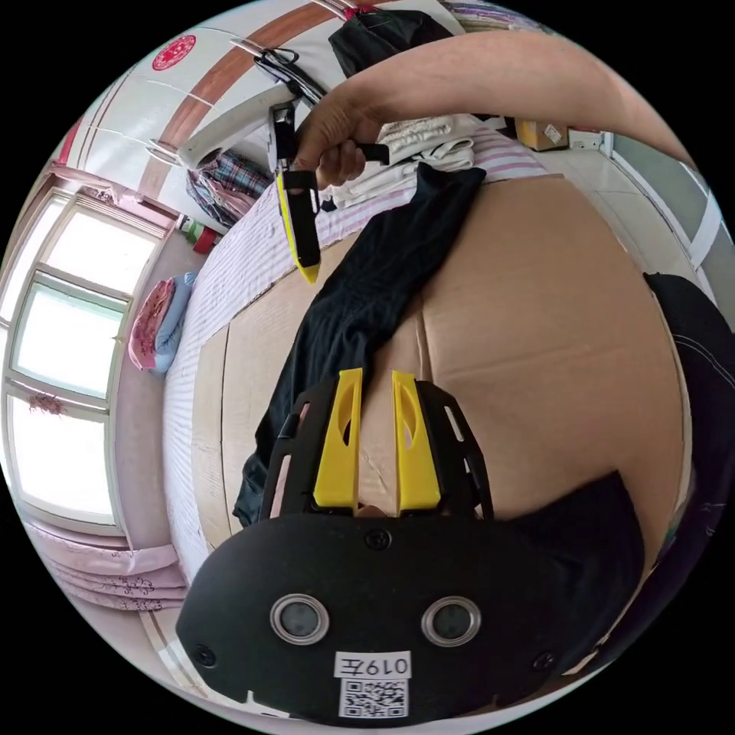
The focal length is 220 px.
> i need the depth for the spot at (413, 267)
Measure in cm. Leave out the unit.
28.0
> Compare the depth of the spot at (217, 524) and the spot at (471, 220). Which is farther?
spot at (217, 524)
> Estimate depth: the spot at (461, 360). Measure in cm. Leave out the unit.
23.8
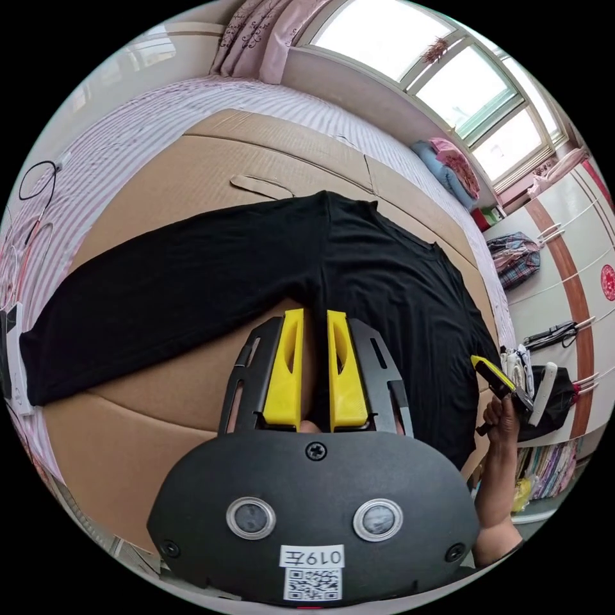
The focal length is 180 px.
> i need the depth for the spot at (375, 175)
Measure in cm. Leave out the unit.
56.7
> Compare the depth of the spot at (384, 331) and the spot at (353, 159). Which is farther?
spot at (353, 159)
> Estimate depth: the spot at (199, 369). Measure in cm. Leave out the unit.
19.4
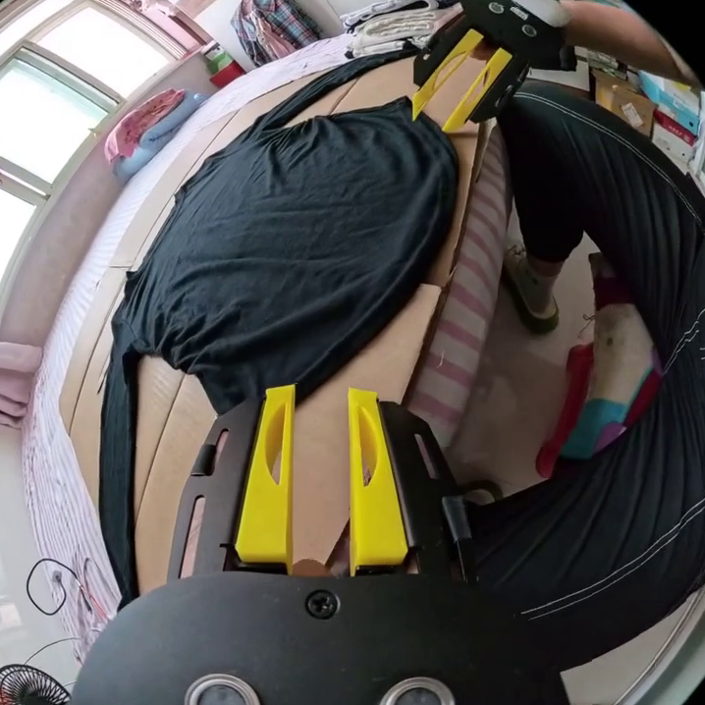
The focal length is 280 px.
> i need the depth for the spot at (126, 398)
Measure in cm. Leave out the unit.
44.8
> Compare the depth of the spot at (317, 155) and the spot at (250, 294). Which is farther?
spot at (317, 155)
> Estimate depth: the spot at (301, 529). Measure in cm. Leave out the unit.
23.6
